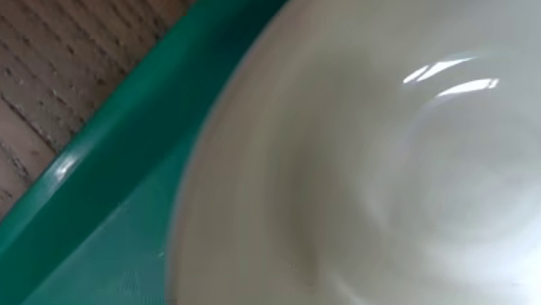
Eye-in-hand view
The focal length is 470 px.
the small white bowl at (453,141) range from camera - 10.1 centimetres
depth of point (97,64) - 10.3 centimetres
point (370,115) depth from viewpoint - 10.0 centimetres
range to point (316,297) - 10.5 centimetres
